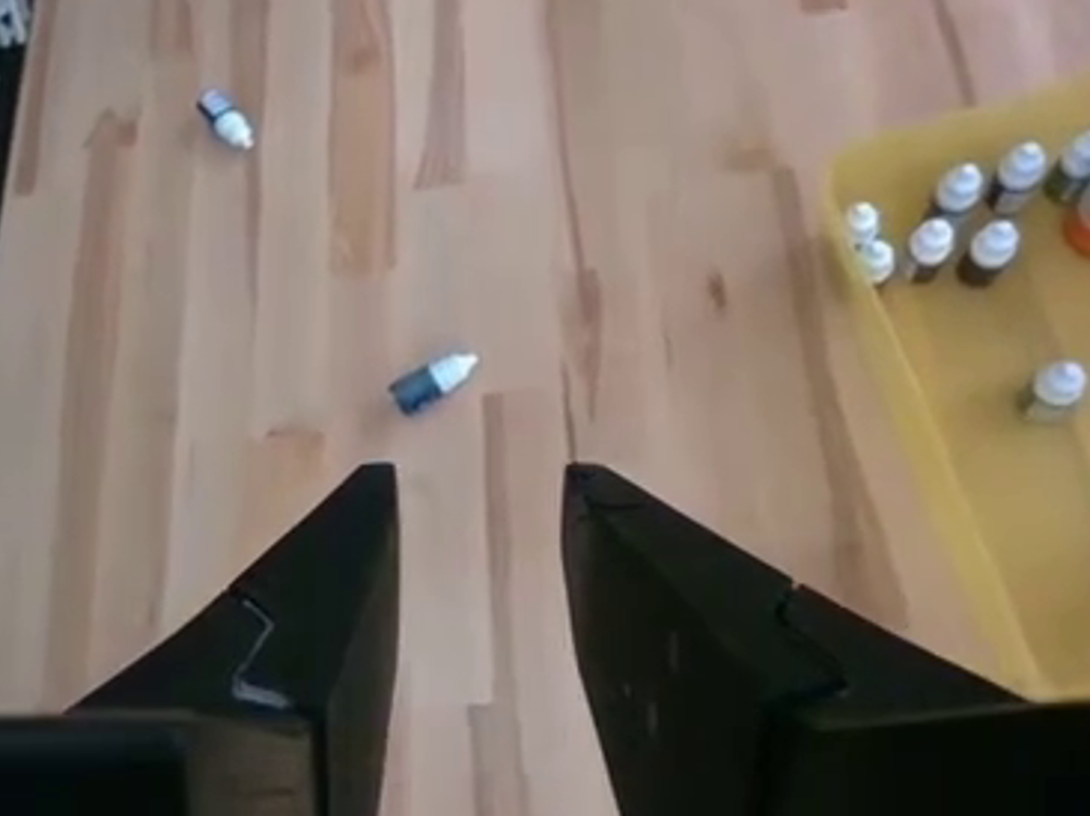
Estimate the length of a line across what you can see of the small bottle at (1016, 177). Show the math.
True span ≈ 3.6 cm
Edges: (992, 209), (1040, 149)
Span in pixels = √((1040 − 992)² + (209 − 149)²) = 77 px
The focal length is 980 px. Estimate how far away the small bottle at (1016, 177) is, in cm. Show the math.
Depth = focal length × true span / span in pixels = 980 × 3.6 / 77 = 45.8 cm
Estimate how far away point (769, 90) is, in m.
0.54
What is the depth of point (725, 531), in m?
0.47
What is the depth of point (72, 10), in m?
0.70
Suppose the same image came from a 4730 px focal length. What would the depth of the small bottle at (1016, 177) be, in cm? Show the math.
Depth = focal length × true span / span in pixels = 4730 × 3.6 / 77 = 221.1 cm
